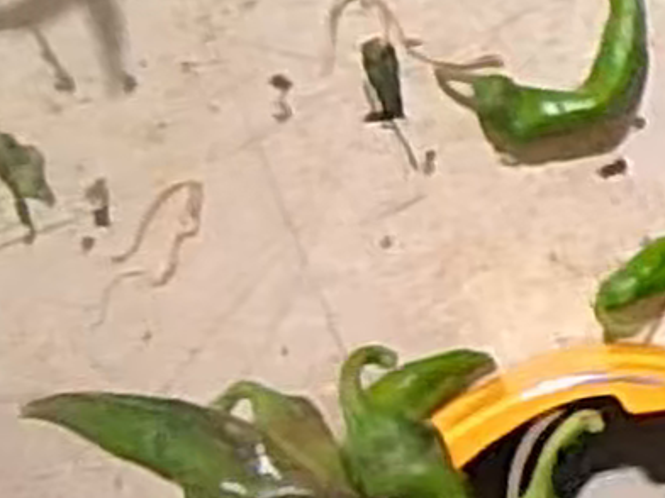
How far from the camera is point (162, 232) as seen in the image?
0.51m

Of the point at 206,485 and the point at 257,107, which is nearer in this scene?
the point at 206,485

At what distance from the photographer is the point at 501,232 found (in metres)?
0.49

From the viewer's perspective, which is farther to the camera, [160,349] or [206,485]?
[160,349]

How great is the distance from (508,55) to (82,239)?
17.3 cm

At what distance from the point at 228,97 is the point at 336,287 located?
0.08 m

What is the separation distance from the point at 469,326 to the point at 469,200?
0.05 meters

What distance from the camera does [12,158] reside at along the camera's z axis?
51.2cm

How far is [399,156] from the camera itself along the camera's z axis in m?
0.49

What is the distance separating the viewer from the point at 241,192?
499 millimetres

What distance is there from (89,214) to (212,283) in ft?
0.18

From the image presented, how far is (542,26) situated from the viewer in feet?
1.57

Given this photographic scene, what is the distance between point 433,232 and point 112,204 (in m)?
0.12

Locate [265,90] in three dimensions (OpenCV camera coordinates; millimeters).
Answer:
(-25, -59, 496)

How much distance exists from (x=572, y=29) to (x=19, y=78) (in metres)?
0.21

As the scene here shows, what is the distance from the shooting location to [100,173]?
0.51m

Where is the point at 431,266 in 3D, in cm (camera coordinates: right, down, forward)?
(3.7, 0.6, 49.4)

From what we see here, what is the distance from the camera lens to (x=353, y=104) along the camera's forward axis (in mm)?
491

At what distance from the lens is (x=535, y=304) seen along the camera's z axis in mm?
491

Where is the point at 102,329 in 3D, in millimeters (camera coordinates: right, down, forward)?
(-87, 30, 513)
